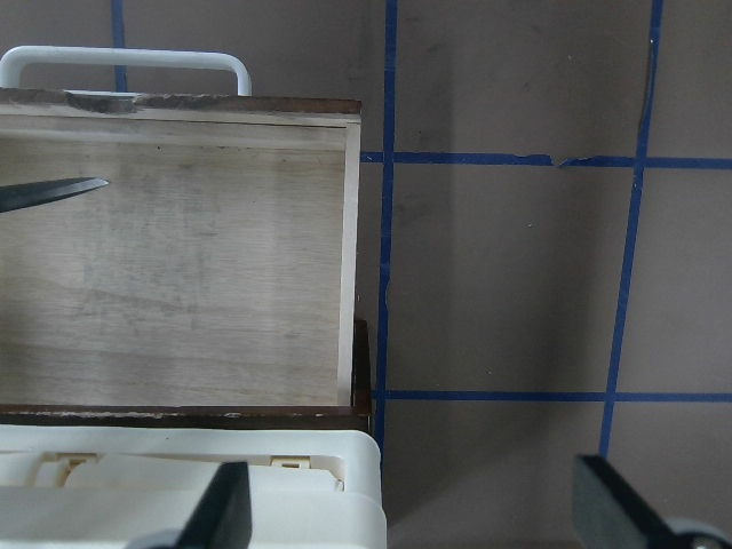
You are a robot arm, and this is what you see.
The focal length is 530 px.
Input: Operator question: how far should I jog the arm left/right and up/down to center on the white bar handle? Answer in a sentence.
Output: To face the white bar handle head-on, the hand should translate 0.242 m to the left and 0.184 m up.
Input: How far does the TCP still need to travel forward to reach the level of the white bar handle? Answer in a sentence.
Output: The remaining forward travel before the fingers are even with the white bar handle is 0.205 m.
